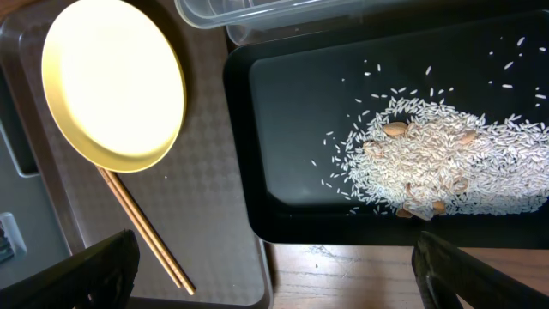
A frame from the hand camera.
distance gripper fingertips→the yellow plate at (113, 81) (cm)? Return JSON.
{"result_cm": 30.9}

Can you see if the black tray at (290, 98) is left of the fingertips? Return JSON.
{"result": false}

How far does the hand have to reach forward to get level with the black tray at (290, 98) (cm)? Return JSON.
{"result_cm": 19.7}

